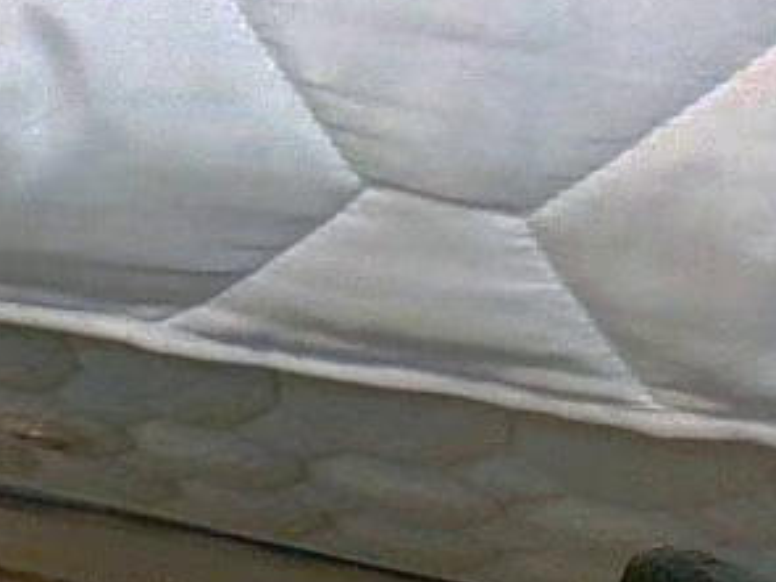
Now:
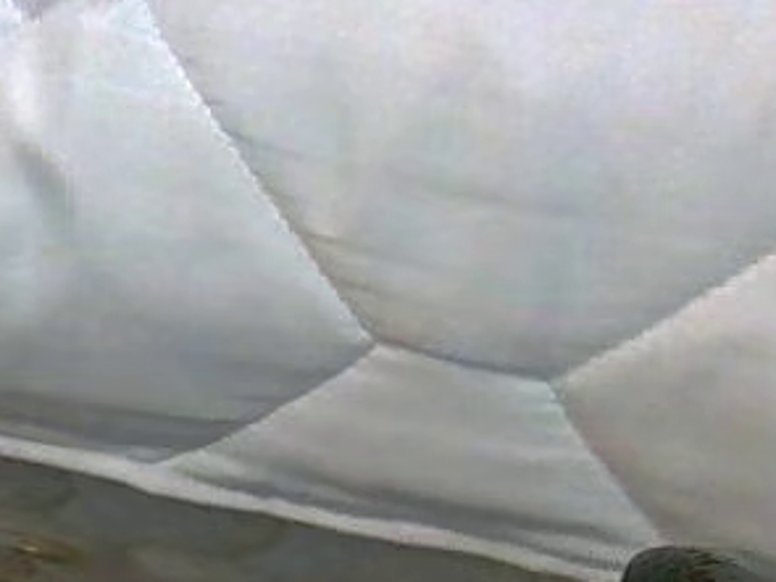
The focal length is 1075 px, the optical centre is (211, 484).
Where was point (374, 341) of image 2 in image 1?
[364, 183]
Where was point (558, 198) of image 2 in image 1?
[532, 37]
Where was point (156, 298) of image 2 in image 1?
[160, 151]
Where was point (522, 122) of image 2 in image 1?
out of view
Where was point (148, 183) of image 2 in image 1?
[152, 38]
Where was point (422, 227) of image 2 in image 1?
[407, 70]
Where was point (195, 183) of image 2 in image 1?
[197, 36]
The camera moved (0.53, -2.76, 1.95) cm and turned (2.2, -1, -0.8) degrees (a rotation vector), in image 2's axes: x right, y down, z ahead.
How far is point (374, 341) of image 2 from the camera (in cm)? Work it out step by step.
Match in image 1: (364, 183)
Lens distortion: small
Without the rotation = (364, 183) rotated by (-2.2, 1, 0.8) degrees = (385, 229)
Disparity in y = 229 − 341 = -112 px
Pixels from centre = 229 − 484 = -255 px
Depth = (focal length × move down − pixels from centre × move ahead) / disparity = (1075 × (-2.76) − (-255) × 1.95) / (-112) = (-2967 − (-497.25)) / (-112) = -2469.75 / (-112) = 22.1 cm
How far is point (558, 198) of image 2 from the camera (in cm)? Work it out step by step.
Match in image 1: (532, 37)
Lens distortion: small
Without the rotation = (532, 37) rotated by (-2.2, 1, 0.8) degrees = (553, 87)
Disparity in y = 87 − 198 = -111 px
Pixels from centre = 87 − 484 = -397 px
Depth = (focal length × move down − pixels from centre × move ahead) / disparity = (1075 × (-2.76) − (-397) × 1.95) / (-111) = (-2967 − (-774.15)) / (-111) = -2192.85 / (-111) = 19.8 cm
